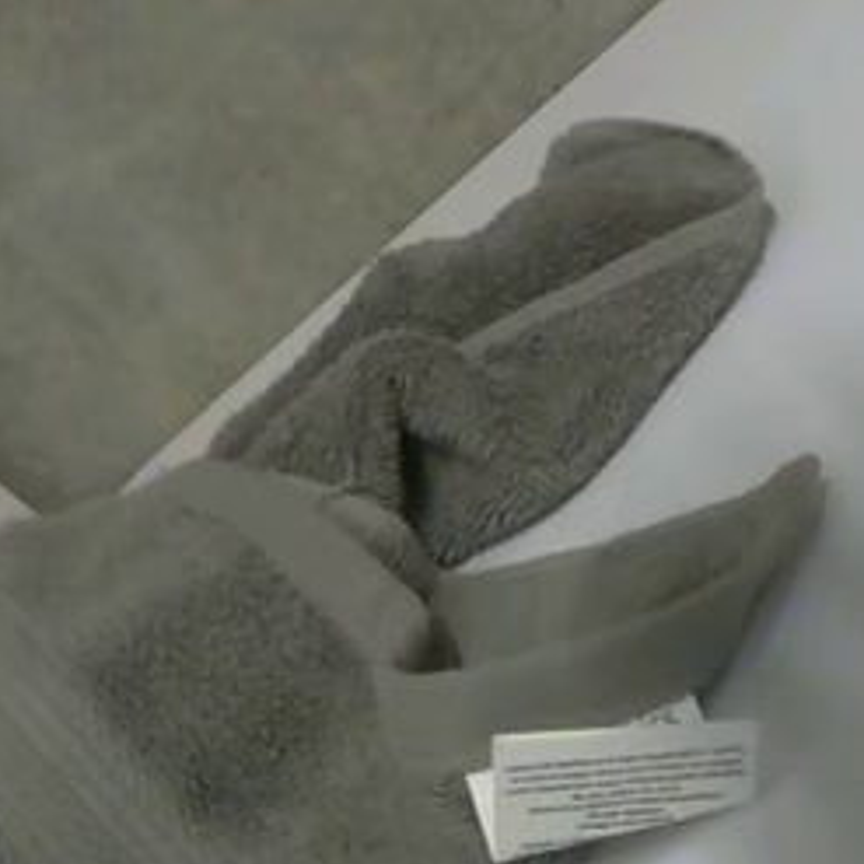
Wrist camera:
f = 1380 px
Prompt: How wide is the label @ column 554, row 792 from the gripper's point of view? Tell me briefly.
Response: Looks like 1.7 centimeters.

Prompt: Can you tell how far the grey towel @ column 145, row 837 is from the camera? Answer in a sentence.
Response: I'd say 29.8 centimeters.

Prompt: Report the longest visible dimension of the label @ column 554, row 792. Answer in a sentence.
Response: My estimate is 5.0 centimeters.

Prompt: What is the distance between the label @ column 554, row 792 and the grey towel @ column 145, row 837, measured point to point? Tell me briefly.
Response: About 11.7 centimeters, straight-line.

